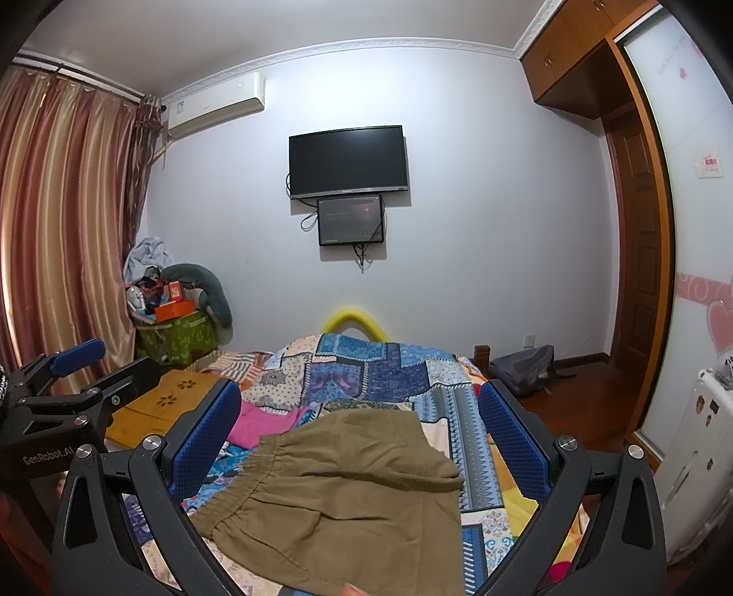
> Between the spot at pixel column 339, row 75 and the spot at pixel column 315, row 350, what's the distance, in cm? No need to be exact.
Roughly 181 cm in a straight line.
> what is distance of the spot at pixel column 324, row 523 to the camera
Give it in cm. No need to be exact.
The camera is 30 cm from the spot at pixel column 324, row 523.
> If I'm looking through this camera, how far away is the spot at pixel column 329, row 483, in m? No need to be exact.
0.39 m from the camera.
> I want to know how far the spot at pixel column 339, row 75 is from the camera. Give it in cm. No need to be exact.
I'd estimate 149 cm.
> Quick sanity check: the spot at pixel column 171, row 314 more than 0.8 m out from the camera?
yes
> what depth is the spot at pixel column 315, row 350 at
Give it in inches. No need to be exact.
Somewhere near 40 in.
